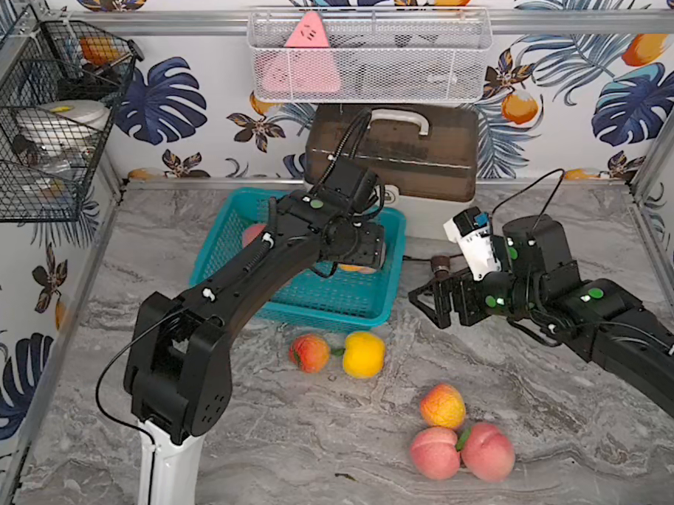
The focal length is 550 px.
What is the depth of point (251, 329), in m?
1.00
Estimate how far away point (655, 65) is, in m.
1.05
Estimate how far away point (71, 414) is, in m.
0.91
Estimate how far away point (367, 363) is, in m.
0.91
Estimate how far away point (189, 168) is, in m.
1.26
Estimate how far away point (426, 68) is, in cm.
97.3
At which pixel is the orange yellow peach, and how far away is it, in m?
(443, 405), 0.855 m
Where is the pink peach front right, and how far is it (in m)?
(487, 453), 0.800 m
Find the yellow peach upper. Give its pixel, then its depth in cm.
(364, 354), 91.4 cm
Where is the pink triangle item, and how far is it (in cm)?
(305, 65), 90.5 cm
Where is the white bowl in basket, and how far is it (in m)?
(67, 130), 0.816 m
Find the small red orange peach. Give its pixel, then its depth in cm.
(309, 352), 91.1 cm
